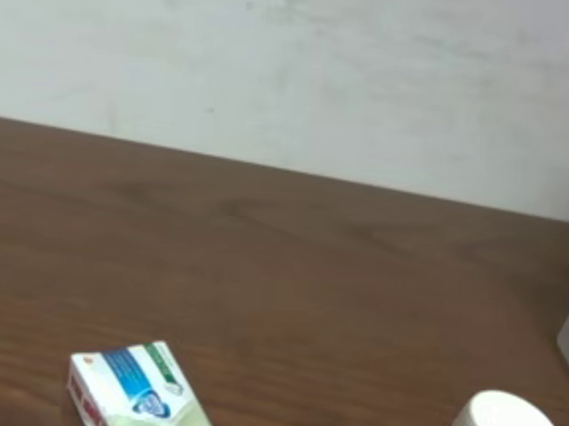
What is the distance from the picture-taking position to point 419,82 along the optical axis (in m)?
0.607

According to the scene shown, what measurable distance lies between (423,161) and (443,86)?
7.4 cm

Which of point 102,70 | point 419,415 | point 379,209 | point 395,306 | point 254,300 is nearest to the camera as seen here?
point 419,415

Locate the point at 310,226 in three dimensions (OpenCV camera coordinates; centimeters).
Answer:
(1.9, 1.2, 55.2)

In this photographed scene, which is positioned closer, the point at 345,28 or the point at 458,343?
the point at 458,343

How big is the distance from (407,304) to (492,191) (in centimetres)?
23.5

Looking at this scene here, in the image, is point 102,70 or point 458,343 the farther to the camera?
point 102,70

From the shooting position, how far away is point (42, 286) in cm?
38.9

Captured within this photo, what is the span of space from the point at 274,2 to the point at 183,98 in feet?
0.375

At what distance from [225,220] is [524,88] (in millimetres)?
301

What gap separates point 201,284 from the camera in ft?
1.433

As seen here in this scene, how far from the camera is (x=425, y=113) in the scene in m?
0.623

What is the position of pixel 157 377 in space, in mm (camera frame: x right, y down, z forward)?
(-61, 78, 298)

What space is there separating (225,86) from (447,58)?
0.196 m

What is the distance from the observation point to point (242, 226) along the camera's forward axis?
52.2 centimetres

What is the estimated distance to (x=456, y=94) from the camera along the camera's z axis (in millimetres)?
616

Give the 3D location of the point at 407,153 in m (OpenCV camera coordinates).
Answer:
(0.113, -0.055, 0.640)

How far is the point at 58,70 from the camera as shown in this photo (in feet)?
1.868

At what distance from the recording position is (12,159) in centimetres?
52.4

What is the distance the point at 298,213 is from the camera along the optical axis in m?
0.569

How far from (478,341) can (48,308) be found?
0.292m

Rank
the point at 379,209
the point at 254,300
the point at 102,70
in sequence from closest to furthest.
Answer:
the point at 254,300, the point at 102,70, the point at 379,209

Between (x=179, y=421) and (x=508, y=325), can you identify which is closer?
(x=179, y=421)
